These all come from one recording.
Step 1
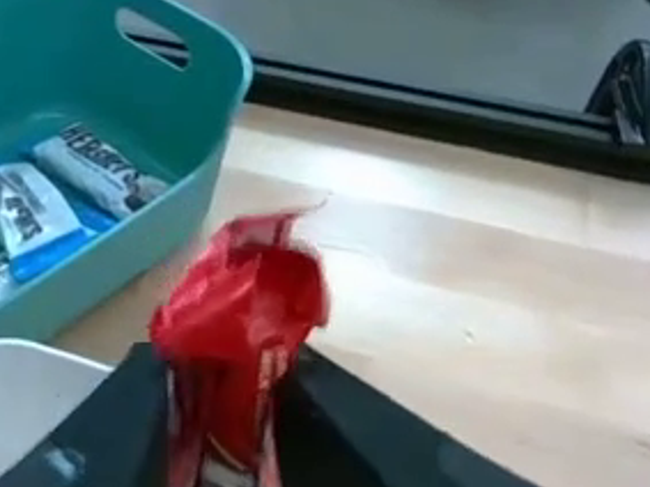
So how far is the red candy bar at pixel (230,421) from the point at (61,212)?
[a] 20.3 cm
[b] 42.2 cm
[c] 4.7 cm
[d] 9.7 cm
a

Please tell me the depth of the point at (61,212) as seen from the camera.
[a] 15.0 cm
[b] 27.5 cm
b

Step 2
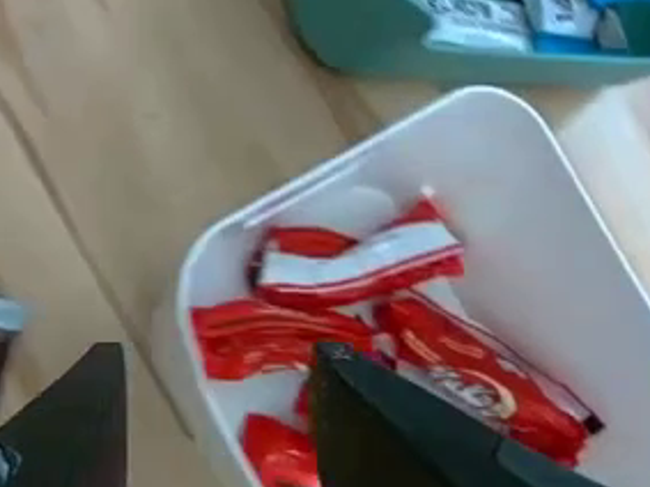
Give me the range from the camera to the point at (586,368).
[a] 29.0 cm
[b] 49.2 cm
a

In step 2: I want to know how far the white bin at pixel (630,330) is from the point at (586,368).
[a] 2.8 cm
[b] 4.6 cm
a

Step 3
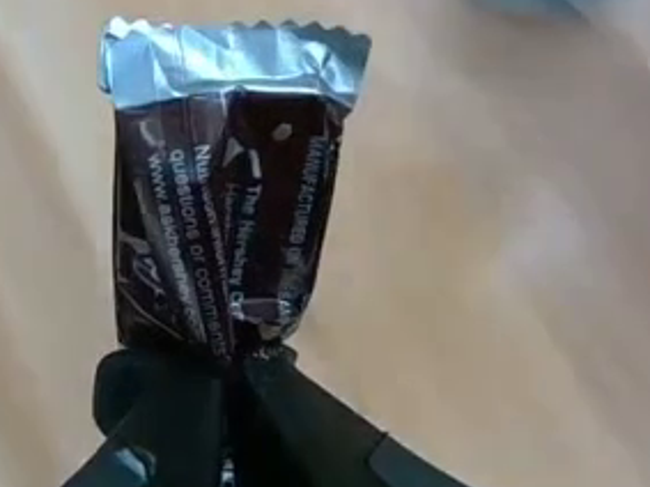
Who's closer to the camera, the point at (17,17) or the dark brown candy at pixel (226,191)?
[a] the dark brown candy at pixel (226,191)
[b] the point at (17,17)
a

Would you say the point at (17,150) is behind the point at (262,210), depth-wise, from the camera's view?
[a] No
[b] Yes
b

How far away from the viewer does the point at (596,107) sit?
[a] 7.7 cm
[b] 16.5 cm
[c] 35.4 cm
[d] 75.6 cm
b

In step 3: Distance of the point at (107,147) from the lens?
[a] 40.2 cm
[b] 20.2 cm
b

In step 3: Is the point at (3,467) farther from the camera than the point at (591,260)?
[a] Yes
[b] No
a

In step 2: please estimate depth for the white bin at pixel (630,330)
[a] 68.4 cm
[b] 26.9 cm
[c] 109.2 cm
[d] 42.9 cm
b

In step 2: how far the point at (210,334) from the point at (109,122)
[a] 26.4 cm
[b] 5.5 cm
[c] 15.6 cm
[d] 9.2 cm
d

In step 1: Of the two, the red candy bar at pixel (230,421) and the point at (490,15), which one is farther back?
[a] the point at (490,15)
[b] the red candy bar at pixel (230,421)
a

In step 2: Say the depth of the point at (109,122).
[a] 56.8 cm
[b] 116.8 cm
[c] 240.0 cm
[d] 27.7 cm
d

